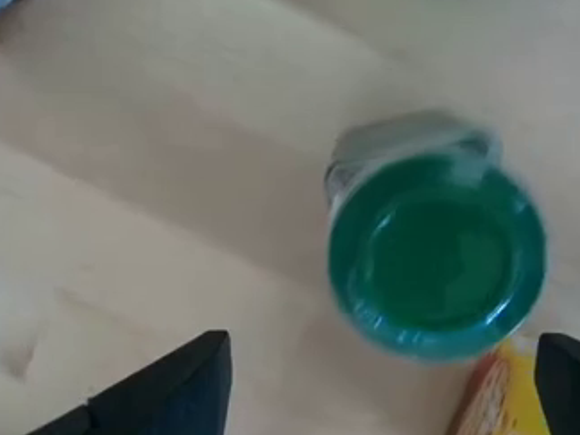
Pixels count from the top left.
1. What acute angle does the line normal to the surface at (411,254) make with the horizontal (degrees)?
~89°
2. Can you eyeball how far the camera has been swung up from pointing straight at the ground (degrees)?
~15°
